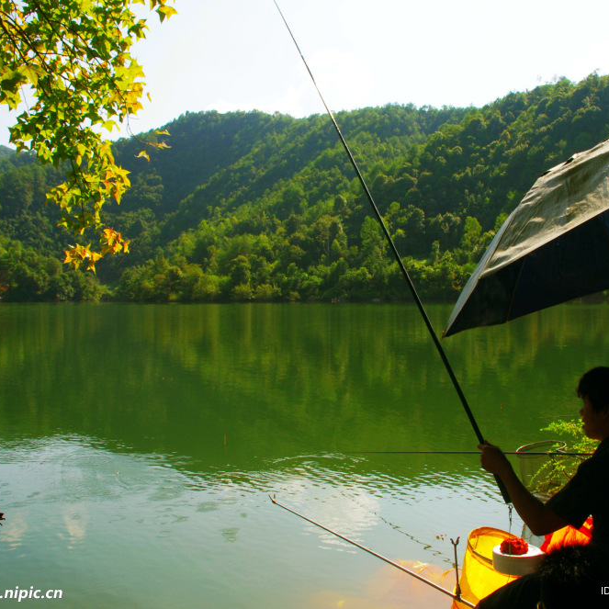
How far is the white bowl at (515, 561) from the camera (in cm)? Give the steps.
Opposite edges: (492, 558), (543, 555)
True span ≈ 21.6 cm
Span in the image = sqrt((543 - 492)^2 + (558 - 555)^2) = 51 px
Focal length ≈ 580 px
Distance from the camera = focal length * true span / span in the image = 580 * 21.6 / 51 = 245.6 cm
